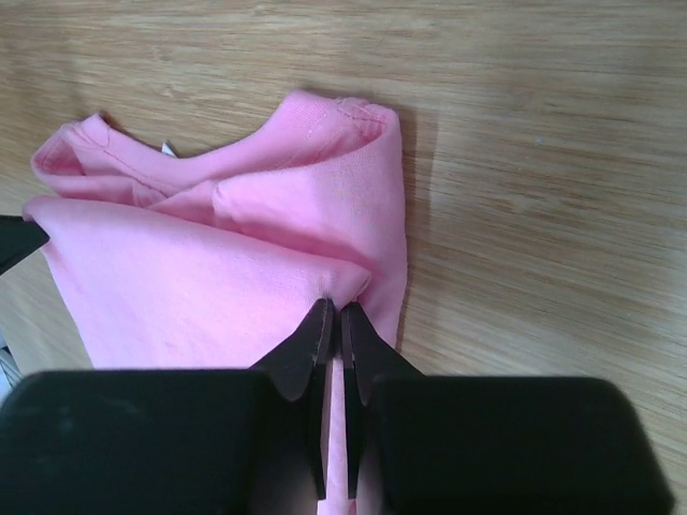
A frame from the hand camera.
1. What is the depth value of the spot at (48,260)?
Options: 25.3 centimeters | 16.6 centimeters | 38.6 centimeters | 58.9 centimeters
25.3 centimeters
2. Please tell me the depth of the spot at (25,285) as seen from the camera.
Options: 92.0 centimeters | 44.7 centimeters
44.7 centimeters
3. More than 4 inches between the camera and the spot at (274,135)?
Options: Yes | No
Yes
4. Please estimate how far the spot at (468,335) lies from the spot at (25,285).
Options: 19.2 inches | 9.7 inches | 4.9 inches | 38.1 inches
19.2 inches
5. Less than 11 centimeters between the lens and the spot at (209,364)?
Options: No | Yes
No
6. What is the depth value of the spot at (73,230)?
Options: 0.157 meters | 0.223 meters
0.223 meters
